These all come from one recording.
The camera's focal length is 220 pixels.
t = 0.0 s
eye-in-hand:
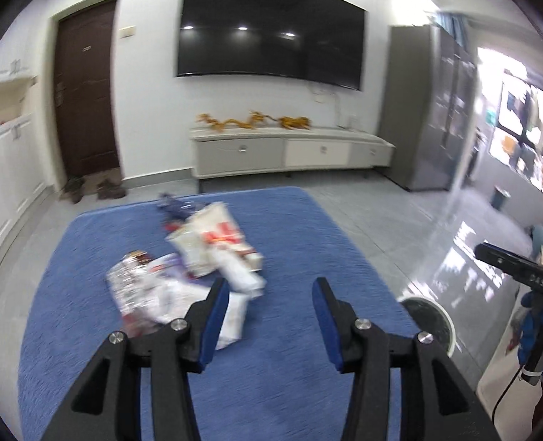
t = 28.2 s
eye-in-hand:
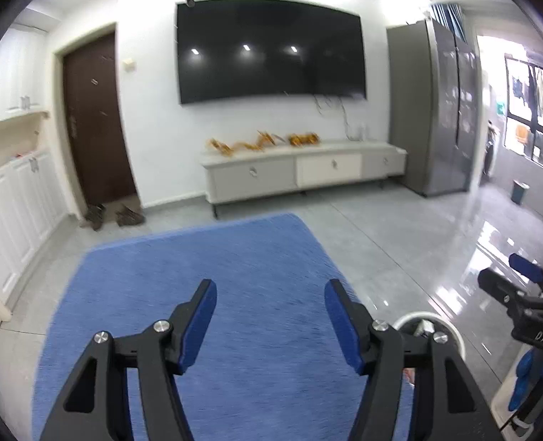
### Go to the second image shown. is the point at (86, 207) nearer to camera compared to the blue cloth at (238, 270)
no

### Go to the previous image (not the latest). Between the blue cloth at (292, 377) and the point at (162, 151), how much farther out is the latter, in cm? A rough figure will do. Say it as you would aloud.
one hundred twenty-seven centimetres

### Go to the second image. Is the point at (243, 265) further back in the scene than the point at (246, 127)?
no

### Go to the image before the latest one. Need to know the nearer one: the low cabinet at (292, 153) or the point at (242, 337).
the point at (242, 337)

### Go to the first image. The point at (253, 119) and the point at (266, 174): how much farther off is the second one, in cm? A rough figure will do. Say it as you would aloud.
thirty-three centimetres

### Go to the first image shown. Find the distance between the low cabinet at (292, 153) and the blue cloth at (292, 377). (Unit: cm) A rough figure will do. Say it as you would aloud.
one hundred fifty-two centimetres

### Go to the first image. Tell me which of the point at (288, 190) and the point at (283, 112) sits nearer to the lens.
the point at (288, 190)

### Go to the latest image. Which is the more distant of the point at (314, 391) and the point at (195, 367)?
the point at (195, 367)

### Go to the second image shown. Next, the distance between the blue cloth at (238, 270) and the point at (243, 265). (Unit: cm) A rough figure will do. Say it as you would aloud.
two centimetres

